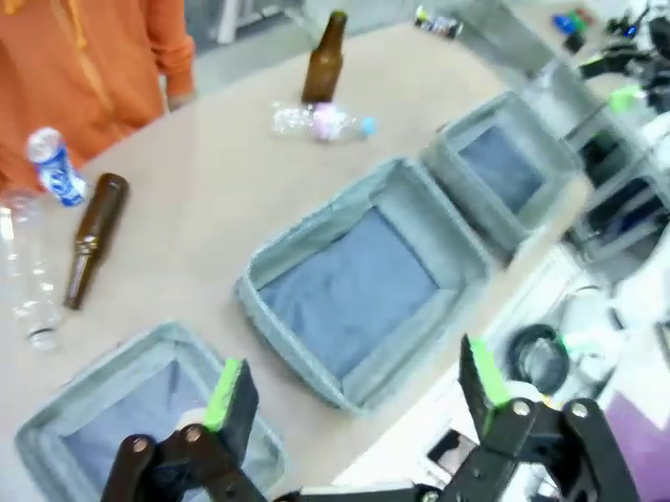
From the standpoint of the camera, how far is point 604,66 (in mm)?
332

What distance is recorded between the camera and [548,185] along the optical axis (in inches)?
26.97

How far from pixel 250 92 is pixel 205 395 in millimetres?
498

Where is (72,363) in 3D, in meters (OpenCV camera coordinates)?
(-0.348, 0.141, 0.403)

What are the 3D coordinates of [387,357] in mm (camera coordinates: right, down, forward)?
(69, 135, 496)

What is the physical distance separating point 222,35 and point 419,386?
203.4 cm

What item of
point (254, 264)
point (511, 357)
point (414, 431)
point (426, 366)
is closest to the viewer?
point (254, 264)

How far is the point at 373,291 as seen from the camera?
20.88 inches

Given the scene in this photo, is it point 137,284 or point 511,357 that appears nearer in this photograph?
point 137,284

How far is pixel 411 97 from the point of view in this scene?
695 mm

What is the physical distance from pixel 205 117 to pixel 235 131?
60 mm

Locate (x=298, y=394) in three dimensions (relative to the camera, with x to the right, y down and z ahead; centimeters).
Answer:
(-4.8, 17.7, 46.5)

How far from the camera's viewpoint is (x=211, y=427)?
100mm

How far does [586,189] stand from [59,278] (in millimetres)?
1037

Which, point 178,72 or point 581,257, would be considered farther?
point 581,257

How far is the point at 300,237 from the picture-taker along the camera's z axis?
0.445 m

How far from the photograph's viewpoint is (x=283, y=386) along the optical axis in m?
0.465

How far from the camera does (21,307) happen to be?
405 mm

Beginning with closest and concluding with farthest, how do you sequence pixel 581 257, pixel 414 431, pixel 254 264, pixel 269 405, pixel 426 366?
1. pixel 254 264
2. pixel 269 405
3. pixel 426 366
4. pixel 414 431
5. pixel 581 257

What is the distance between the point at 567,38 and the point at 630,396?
1497 mm

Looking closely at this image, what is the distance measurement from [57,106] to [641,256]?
239.0 centimetres

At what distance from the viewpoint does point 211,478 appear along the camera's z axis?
0.080 meters

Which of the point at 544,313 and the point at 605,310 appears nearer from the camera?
the point at 605,310
